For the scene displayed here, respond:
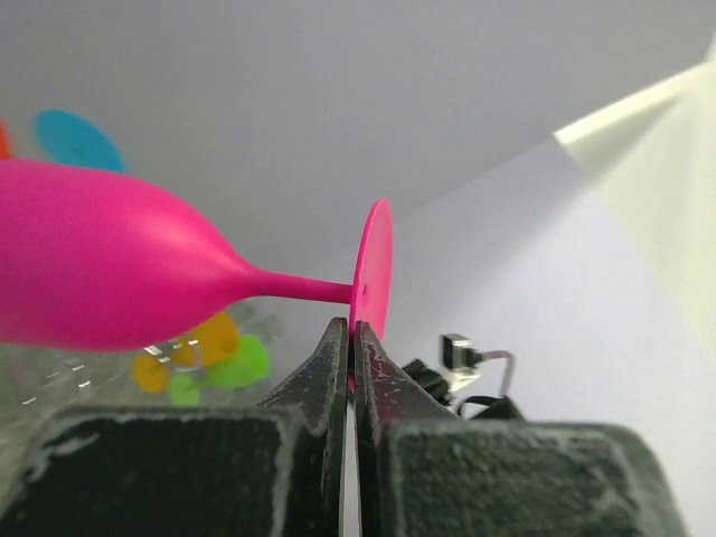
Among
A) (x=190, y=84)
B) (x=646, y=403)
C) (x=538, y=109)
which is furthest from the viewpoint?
(x=538, y=109)

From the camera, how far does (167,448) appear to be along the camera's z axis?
0.04 metres

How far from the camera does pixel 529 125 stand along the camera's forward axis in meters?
0.94

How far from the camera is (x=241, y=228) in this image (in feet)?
3.19

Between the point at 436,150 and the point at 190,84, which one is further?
the point at 436,150

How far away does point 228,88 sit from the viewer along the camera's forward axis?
673 millimetres

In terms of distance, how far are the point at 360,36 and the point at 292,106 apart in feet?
0.52

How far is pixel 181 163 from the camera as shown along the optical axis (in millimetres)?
772

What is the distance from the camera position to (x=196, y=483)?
0.116 feet

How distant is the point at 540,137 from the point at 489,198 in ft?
0.58

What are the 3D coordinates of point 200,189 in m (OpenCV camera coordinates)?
(-0.300, -0.157, 0.837)

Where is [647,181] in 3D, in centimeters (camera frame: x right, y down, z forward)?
(61.4, -18.9, 91.5)

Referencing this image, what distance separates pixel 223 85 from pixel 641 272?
82.8 cm

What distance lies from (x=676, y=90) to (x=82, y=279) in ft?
3.93

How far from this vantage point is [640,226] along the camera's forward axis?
0.89 m

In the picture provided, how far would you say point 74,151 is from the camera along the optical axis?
1.147 feet

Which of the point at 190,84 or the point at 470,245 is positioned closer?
the point at 190,84

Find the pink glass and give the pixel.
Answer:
(112, 274)
